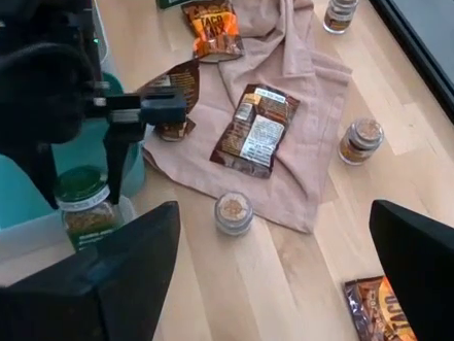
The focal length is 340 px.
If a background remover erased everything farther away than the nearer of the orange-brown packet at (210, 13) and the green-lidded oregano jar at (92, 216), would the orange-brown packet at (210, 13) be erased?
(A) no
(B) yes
B
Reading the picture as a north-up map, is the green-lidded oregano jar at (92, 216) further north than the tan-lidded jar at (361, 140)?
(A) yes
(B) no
B
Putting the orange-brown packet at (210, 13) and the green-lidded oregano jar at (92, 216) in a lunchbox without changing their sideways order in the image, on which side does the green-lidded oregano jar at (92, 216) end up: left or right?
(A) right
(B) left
B
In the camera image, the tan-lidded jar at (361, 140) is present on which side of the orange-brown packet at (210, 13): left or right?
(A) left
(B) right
B
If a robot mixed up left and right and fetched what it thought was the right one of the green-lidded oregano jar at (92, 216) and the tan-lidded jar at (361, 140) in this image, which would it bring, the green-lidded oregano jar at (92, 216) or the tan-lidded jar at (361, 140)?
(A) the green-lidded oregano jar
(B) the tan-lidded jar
A
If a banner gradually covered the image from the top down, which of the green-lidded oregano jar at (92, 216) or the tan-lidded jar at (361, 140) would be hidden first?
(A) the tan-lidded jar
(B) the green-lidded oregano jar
A
